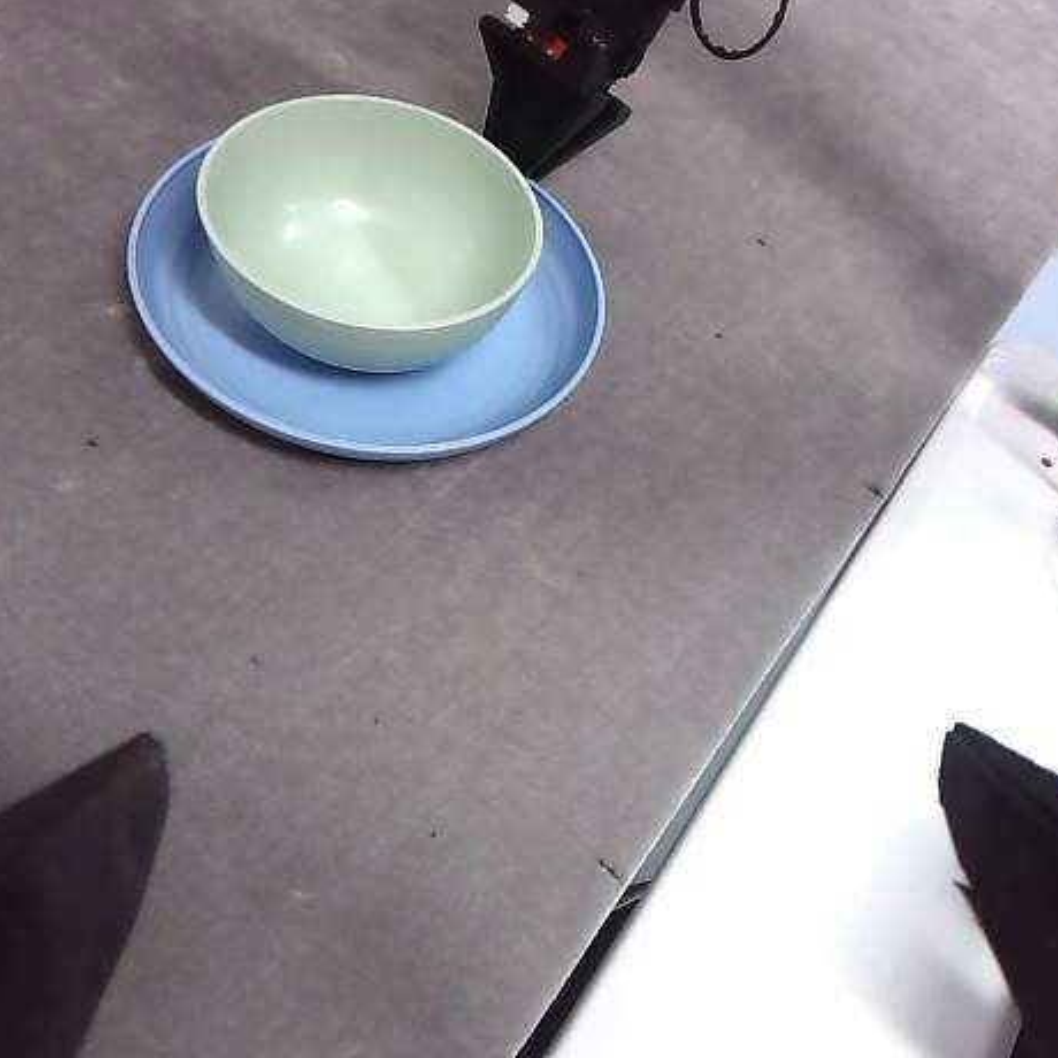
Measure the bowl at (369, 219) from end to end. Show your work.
Actual span ≈ 13.3 cm
Endpoints: (256, 113), (480, 337)
Span in pixels = √((480 - 256)² + (337 - 113)²) = 317 px
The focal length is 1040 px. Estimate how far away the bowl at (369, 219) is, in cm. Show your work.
Depth = focal length × actual span / span in pixels = 1040 × 13.3 / 317 = 43.6 cm
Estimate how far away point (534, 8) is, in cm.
47.9
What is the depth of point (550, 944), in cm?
33.3
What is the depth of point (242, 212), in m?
0.435
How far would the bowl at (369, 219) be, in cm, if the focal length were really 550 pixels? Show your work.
Depth = focal length × actual span / span in pixels = 550 × 13.3 / 317 = 23.1 cm
